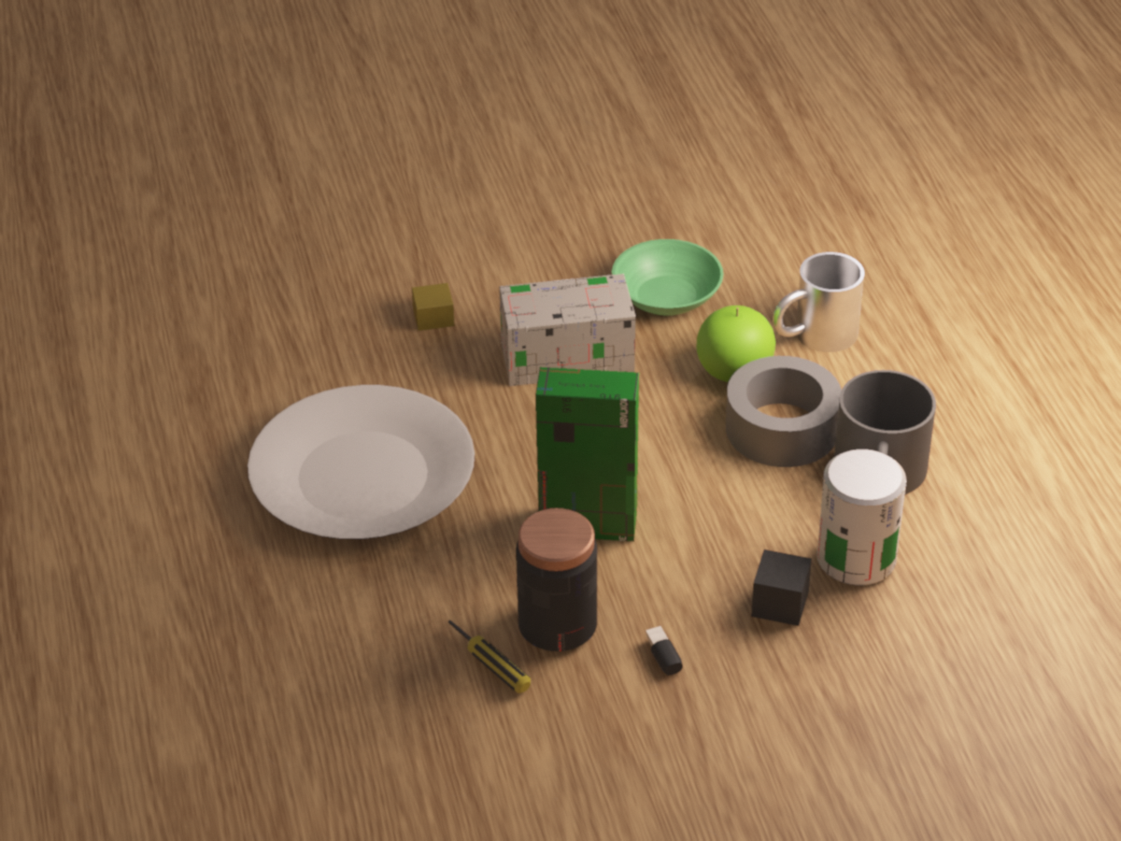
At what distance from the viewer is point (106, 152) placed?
2647 millimetres

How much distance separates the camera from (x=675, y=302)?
242.1cm

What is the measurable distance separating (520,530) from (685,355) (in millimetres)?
428

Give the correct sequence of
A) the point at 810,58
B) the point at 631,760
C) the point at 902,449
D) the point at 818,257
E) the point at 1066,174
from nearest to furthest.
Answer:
the point at 631,760 < the point at 902,449 < the point at 818,257 < the point at 1066,174 < the point at 810,58

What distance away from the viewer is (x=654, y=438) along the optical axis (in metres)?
2.267

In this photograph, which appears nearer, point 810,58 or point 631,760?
point 631,760

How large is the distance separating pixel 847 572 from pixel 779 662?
11.8 cm

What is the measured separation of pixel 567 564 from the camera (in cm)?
198.0

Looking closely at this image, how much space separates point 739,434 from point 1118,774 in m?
0.509

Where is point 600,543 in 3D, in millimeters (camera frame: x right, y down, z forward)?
(38, 116, 2158)

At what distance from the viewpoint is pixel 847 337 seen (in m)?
2.357

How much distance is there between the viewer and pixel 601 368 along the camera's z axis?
7.645 ft

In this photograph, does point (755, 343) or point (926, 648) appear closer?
point (926, 648)

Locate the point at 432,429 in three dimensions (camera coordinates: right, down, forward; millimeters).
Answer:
(-127, 9, 2261)

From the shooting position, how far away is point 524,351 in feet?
7.548

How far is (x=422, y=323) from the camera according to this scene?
239.1 centimetres

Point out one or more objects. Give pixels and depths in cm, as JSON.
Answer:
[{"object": "jar", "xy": [557, 579], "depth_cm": 198.6}, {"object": "block", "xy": [781, 587], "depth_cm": 205.1}]

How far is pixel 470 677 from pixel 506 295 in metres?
0.457
